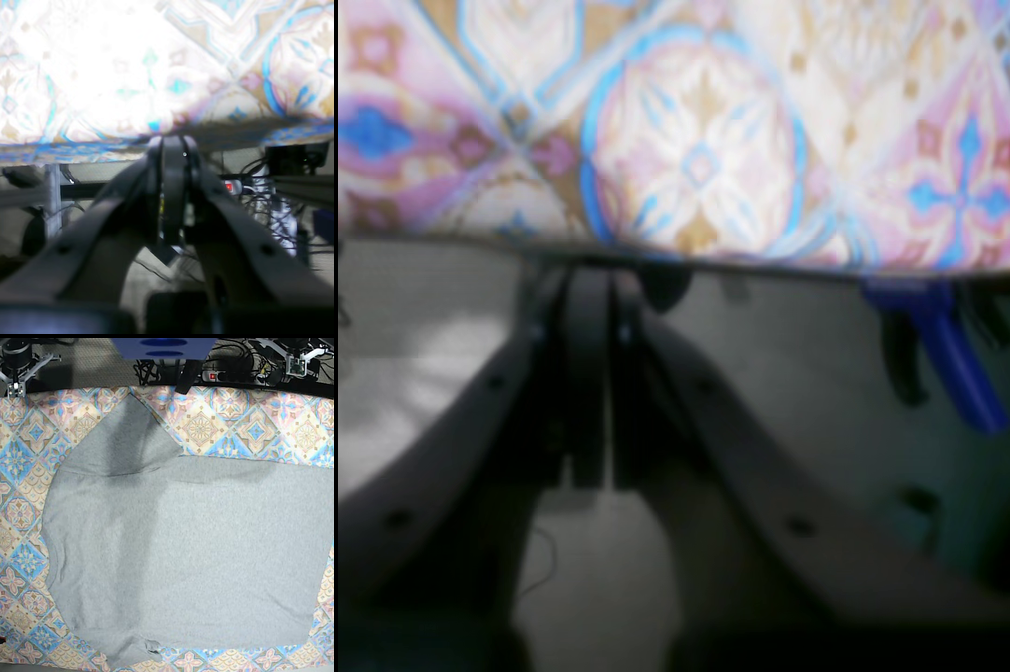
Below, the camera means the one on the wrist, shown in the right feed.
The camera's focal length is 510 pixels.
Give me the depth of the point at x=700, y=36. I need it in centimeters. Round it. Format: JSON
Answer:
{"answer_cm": 17}
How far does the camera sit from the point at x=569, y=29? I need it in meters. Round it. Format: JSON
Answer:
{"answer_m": 0.15}
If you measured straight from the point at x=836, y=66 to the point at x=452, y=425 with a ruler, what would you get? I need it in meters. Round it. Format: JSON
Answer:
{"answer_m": 0.19}
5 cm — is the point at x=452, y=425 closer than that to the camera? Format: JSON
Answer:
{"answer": false}
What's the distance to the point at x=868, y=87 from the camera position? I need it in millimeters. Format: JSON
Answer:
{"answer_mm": 208}
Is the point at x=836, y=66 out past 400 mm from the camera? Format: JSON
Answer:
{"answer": false}
